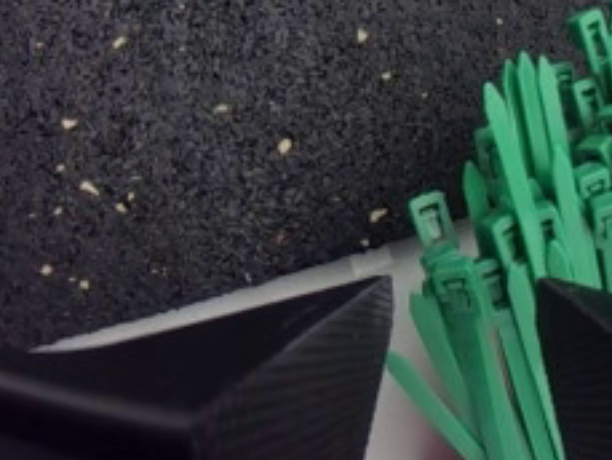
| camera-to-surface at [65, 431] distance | 5cm |
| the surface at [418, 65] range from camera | 20cm |
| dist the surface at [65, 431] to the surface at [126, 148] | 15cm |
